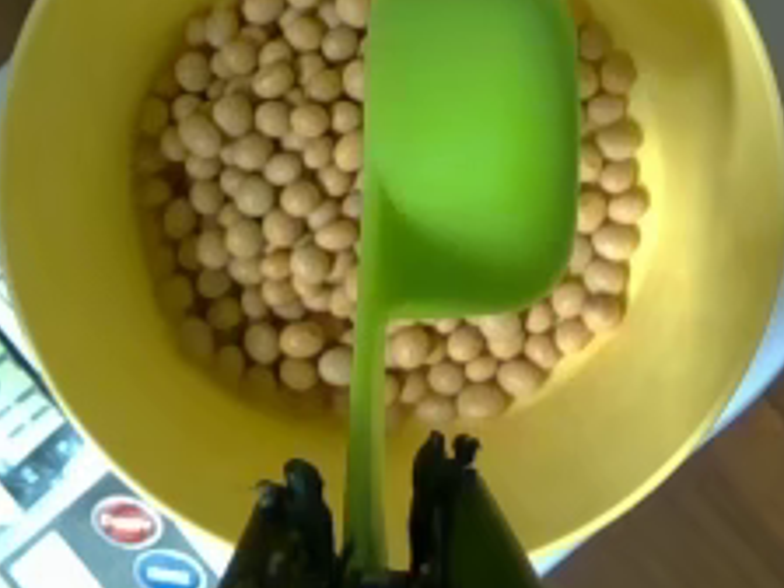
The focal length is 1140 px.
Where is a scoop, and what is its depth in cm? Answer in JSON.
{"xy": [470, 33], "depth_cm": 12.1}
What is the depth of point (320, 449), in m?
0.202
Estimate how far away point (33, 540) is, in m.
0.245
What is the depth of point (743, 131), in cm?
17.0
